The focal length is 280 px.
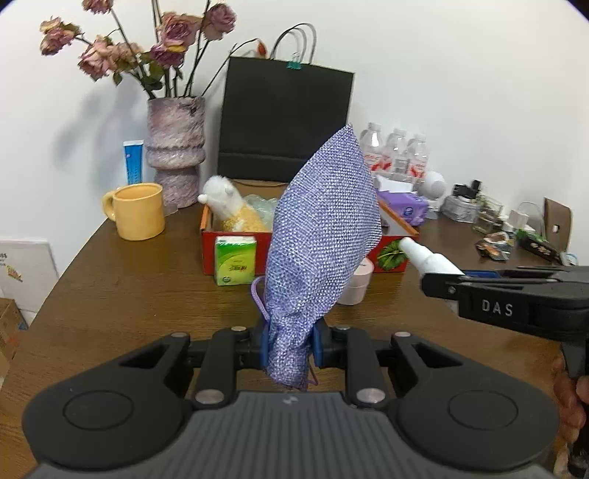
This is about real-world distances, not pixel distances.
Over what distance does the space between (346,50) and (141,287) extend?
2.199 feet

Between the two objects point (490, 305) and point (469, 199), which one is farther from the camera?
point (469, 199)

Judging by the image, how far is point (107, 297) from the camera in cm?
30.4

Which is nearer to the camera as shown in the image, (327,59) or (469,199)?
(327,59)

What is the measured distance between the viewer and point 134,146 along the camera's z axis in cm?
49.2

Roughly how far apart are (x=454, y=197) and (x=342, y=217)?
2.723 feet

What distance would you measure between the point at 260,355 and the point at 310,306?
0.039 meters

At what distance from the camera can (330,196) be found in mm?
134

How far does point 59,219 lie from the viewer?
0.611 m

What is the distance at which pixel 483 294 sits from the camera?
0.125 meters

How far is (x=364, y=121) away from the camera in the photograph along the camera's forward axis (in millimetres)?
643

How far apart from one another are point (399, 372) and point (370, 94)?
2.309 ft

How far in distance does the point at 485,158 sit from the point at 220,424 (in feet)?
3.412

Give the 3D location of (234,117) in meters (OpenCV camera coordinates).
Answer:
(-0.111, -0.257, 0.487)

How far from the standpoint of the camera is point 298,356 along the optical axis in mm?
124

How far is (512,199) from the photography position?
85.5cm

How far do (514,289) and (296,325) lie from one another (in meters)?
0.125

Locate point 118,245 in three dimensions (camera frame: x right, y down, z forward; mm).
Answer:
(-302, -6, 411)

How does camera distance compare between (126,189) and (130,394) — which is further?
(126,189)

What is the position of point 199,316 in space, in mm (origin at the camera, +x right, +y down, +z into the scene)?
(-110, 80, 307)

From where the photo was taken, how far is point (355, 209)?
5.40 inches

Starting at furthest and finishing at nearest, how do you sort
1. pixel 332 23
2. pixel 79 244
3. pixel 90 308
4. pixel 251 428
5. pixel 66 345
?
pixel 79 244 → pixel 332 23 → pixel 90 308 → pixel 66 345 → pixel 251 428

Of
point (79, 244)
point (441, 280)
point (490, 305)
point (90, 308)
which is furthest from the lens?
point (79, 244)
